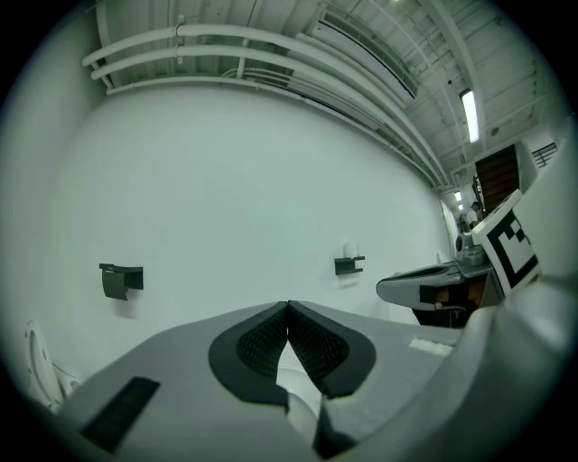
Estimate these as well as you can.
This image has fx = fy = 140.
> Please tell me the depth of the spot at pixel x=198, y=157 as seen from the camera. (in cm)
Approximately 61.7 cm.
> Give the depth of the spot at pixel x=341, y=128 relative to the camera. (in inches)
Maybe 49.0 in.
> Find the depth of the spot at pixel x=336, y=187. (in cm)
It's about 94.9 cm away.
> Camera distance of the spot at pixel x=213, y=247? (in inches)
I'd estimate 22.3 in.
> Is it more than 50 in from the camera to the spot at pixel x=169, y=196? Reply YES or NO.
NO
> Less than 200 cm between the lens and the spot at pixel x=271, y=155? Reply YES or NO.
YES
